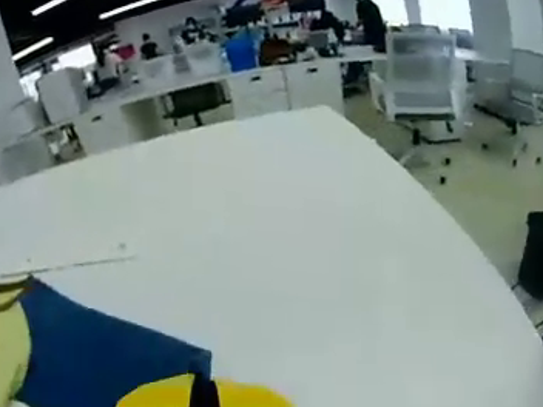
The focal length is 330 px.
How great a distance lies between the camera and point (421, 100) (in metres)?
1.768

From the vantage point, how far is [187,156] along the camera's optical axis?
0.758m

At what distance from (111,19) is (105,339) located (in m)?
7.747

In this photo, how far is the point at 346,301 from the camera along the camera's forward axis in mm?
318

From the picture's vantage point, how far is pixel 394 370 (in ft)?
0.785

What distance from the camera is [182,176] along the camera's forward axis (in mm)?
657

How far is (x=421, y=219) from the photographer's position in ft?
1.372

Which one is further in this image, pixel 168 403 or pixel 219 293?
pixel 219 293

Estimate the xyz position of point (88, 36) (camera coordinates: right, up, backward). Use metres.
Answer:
(-3.867, 3.955, -5.859)

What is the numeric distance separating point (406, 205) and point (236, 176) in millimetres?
313

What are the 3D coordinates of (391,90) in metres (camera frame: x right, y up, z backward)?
(0.720, 0.663, -1.752)

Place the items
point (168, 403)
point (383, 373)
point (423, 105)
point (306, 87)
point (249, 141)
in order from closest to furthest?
point (168, 403), point (383, 373), point (249, 141), point (423, 105), point (306, 87)

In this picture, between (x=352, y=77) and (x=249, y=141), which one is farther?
(x=352, y=77)

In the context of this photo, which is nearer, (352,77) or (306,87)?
(306,87)

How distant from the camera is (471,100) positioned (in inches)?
130.19

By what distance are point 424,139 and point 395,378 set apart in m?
2.647

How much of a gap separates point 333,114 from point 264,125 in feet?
0.649

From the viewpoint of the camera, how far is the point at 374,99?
2.137 metres

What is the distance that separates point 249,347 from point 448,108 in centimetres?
201.3

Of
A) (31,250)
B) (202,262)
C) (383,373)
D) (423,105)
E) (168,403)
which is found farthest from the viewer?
(423,105)

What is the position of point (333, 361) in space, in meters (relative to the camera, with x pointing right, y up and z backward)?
(0.059, -0.134, -0.258)

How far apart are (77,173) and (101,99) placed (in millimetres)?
2061

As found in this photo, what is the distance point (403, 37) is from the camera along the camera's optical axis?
1592 millimetres
